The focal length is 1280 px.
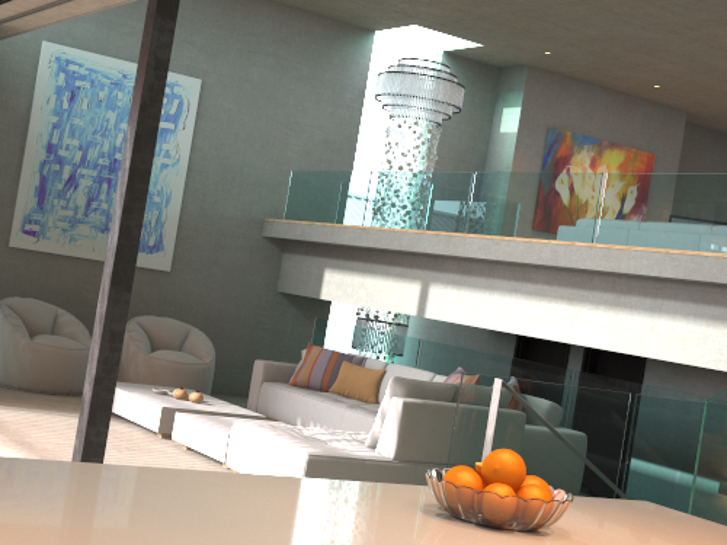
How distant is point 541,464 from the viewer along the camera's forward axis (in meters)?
7.77

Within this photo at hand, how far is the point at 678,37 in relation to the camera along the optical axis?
1256 centimetres

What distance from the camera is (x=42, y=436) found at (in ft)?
29.2

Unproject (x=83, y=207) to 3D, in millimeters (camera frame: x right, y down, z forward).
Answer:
(-2821, -661, 12946)

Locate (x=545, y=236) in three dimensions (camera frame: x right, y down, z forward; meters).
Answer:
(1.47, -0.29, 10.33)

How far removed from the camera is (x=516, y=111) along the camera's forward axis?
49.9ft

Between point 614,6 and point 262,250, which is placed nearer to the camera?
point 614,6

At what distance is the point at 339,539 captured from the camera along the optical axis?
7.42ft

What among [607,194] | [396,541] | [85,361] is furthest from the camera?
[85,361]

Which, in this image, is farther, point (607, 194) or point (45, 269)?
point (45, 269)

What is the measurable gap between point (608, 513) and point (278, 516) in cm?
106

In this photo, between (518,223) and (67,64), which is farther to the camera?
(67,64)

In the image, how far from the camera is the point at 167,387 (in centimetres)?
1124

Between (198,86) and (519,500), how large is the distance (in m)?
11.4

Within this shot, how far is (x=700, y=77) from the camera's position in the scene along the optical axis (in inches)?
563

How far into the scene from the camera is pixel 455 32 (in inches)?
551

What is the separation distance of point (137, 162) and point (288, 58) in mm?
7811

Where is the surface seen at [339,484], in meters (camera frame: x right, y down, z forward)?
(-0.05, 0.48, 2.90)

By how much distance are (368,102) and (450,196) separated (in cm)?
358

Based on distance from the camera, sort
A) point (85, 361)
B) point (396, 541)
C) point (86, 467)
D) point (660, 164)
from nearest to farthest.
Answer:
point (396, 541)
point (86, 467)
point (85, 361)
point (660, 164)

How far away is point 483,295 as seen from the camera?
36.2ft

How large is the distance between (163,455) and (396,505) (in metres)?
6.41

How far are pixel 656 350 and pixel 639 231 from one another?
891 mm
